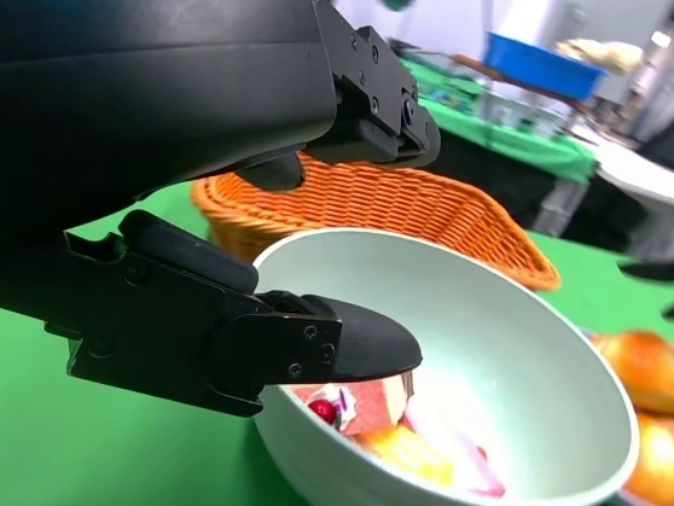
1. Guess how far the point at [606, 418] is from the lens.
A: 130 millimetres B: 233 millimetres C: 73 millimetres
B
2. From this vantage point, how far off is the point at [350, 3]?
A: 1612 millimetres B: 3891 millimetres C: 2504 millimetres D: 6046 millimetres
A
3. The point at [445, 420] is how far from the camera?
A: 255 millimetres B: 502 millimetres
A
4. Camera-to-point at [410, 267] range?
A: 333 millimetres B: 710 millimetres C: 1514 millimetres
A
